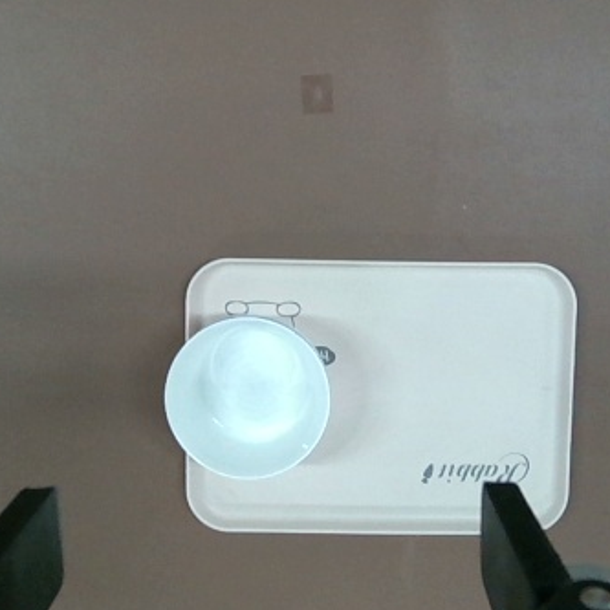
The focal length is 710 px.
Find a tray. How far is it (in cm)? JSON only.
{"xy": [449, 358], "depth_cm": 56.4}
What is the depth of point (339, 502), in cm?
57.0
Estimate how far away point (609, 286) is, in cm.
56.2
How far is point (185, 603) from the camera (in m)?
0.578
